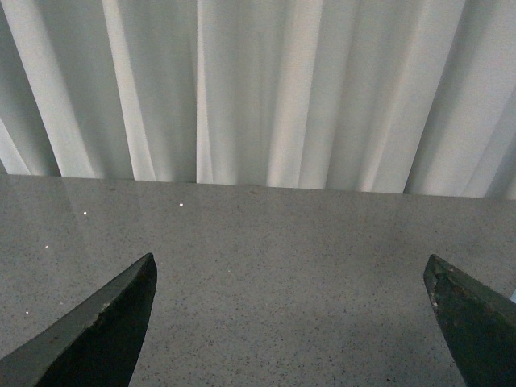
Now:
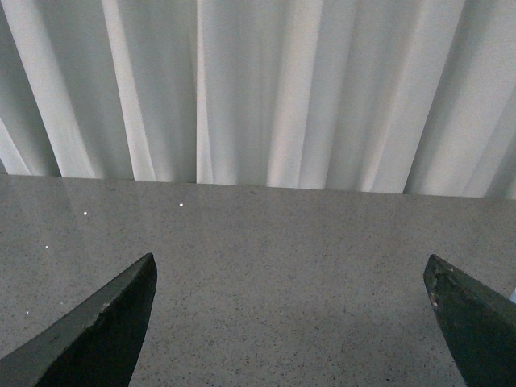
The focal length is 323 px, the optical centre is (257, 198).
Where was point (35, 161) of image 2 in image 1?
[35, 161]
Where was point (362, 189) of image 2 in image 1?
[362, 188]
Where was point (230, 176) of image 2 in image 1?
[231, 176]
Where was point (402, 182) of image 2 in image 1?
[403, 182]
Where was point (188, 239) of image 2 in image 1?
[188, 238]
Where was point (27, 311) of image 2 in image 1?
[27, 311]
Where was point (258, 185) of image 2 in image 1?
[258, 184]
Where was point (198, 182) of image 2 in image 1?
[198, 182]
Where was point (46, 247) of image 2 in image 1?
[46, 246]
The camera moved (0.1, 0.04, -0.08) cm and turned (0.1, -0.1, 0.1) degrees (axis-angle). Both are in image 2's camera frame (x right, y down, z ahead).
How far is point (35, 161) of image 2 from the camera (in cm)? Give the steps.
Match in image 1: (35, 161)
Lens distortion: small
Corrected for the turn = (35, 161) rotated by (-0.1, 0.1, -0.1) degrees = (36, 162)
Parallax in x = 36 - 35 = 1 px, too small to triangulate
Estimated depth ≈ 69.3 cm
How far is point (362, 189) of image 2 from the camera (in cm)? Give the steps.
Match in image 1: (362, 188)
Lens distortion: small
Corrected for the turn = (362, 188) rotated by (-0.1, 0.1, -0.1) degrees = (363, 188)
Parallax in x = 363 - 362 = 1 px, too small to triangulate
Estimated depth ≈ 69.2 cm
